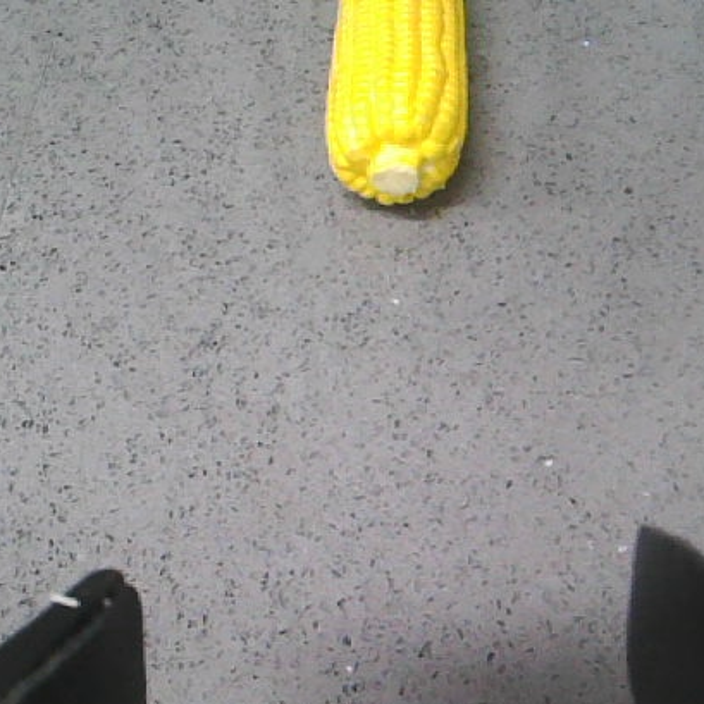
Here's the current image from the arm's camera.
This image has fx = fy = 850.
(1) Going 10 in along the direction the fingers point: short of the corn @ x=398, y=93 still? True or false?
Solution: False.
